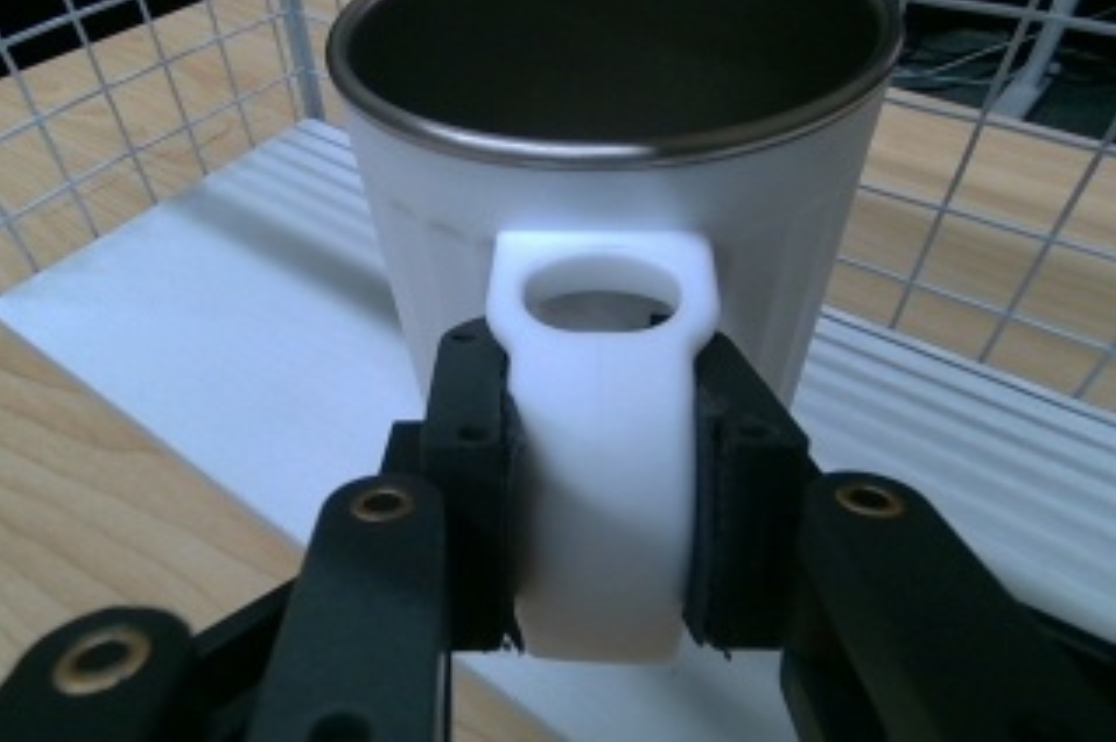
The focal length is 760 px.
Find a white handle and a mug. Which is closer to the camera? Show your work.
White handle: pixel (599, 365), depth ≈ 7.5 cm
Mug: pixel (610, 82), depth ≈ 17.1 cm
Compare the depths: 7.5 < 17.1
Answer: white handle
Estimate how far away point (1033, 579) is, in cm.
17.3
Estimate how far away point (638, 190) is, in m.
0.09
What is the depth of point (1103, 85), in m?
1.80
